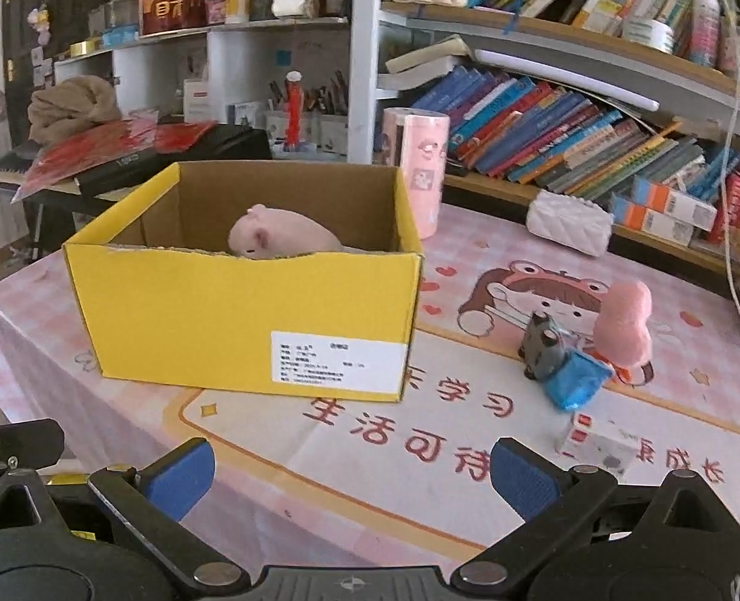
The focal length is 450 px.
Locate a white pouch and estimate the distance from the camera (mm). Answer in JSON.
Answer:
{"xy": [568, 220], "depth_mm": 576}

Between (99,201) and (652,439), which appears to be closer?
(652,439)

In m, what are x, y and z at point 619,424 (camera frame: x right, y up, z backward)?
(0.199, -0.094, -0.309)

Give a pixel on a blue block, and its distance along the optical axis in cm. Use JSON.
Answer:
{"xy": [577, 384], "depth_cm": 30.9}

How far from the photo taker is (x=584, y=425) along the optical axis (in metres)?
0.266

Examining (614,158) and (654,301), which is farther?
(614,158)

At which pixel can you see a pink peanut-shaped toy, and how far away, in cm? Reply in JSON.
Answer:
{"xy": [626, 323], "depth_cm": 33.8}

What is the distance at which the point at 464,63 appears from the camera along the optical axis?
27.90 inches

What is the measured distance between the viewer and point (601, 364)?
0.985ft

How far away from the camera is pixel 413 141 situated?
507 millimetres

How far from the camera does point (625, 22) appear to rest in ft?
1.639

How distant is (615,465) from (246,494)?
0.801ft

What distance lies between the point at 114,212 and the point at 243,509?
9.48 inches

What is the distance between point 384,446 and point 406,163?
351 mm

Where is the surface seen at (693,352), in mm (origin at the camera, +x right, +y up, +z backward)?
(361, -50, -408)

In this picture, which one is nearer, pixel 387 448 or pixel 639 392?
pixel 387 448

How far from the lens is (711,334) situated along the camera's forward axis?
1.457 ft

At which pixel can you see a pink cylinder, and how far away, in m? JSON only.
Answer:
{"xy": [418, 169], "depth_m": 0.524}

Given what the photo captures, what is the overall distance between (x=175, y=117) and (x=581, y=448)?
3.941 feet

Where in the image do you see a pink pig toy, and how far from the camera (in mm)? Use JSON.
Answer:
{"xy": [280, 232], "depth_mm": 359}

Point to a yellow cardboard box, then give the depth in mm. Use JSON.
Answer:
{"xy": [244, 320], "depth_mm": 279}

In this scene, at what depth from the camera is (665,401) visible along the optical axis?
33.6 centimetres

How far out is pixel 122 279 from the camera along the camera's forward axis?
263mm
